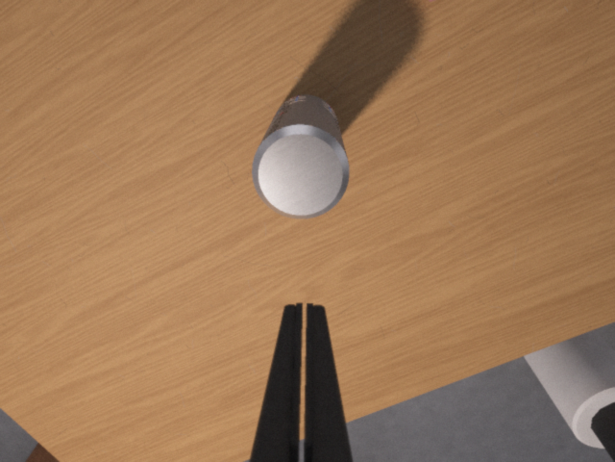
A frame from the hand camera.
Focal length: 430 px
Prompt: How much farther from the viewer is the spot at (462, 402) than the can near (302, 160), in mm?
Response: 1450 mm

Prompt: How much farther from the viewer is the spot at (545, 290) than the spot at (397, 18), in mm?
Response: 93 mm

Prompt: How much farther from the viewer is the spot at (125, 363) than the spot at (578, 71), in mm?
Response: 126 mm

Prompt: I want to know how far the spot at (355, 193) is from the camera. Measure in mm.
Response: 375 mm

Prompt: What distance is there between the spot at (355, 193) and the spot at (545, 290), in mm?
Response: 209 mm

